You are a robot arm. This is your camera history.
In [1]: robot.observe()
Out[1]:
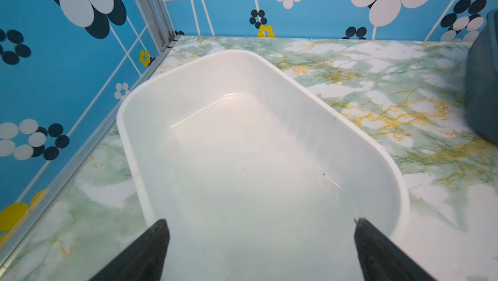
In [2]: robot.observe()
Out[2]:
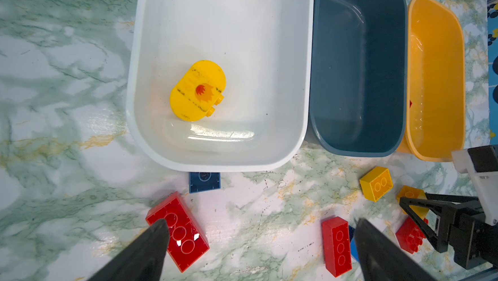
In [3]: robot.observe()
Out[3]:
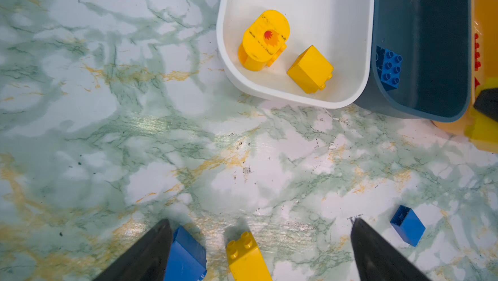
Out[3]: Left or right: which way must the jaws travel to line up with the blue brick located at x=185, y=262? Left.
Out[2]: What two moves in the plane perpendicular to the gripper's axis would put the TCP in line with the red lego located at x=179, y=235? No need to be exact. Left by 8 cm / down by 10 cm.
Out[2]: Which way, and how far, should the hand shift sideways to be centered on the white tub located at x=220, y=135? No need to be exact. Left by 4 cm.
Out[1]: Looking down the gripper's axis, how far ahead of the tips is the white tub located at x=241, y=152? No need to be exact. 12 cm.
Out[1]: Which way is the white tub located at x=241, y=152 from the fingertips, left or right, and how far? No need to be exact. Left by 2 cm.
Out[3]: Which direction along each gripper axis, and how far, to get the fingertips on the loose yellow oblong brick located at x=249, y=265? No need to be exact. Left by 1 cm / down by 11 cm / forward by 5 cm.
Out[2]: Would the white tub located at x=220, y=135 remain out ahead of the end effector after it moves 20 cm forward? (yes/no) No.
